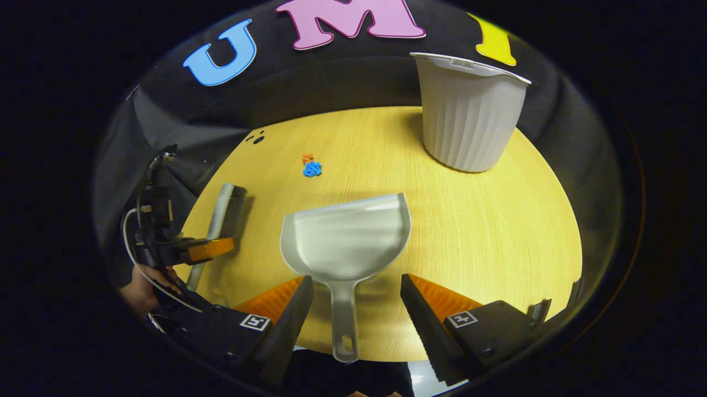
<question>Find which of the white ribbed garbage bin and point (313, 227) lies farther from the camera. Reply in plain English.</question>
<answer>Point (313, 227) is more distant.</answer>
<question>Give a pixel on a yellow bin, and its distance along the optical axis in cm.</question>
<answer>This image doesn't seem to have a yellow bin in it.</answer>
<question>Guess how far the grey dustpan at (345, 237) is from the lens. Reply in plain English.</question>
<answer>Around 26.6 cm.</answer>
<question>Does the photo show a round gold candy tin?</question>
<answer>No</answer>
